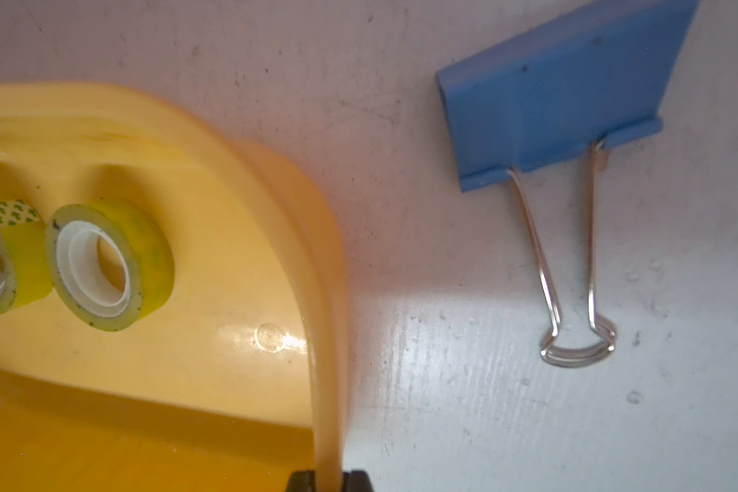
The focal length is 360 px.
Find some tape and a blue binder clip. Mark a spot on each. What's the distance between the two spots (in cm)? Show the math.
Tape: at (110, 305), depth ≈ 14.5 cm
Blue binder clip: at (557, 95), depth ≈ 8.9 cm
Offset in the image plane ≈ 15.4 cm
Depth offset = 14.5 - 8.9 = 5.6 cm
Distance = √(offset in the image plane² + depth offset²) = √(15.4² + 5.6²) = 16.4 cm
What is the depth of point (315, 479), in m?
0.09
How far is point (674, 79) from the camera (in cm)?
9.6
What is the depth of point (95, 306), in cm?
14.6
